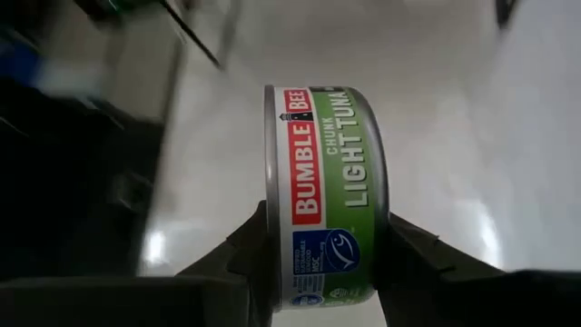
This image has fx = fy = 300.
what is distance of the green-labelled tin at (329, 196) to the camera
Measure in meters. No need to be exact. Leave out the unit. 0.08
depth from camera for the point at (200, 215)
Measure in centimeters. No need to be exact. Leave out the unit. 41
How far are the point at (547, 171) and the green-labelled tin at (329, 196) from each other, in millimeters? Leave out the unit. 313
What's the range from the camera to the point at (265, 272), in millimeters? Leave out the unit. 75
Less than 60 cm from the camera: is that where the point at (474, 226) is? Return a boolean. true
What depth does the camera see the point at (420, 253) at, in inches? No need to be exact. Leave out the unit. 3
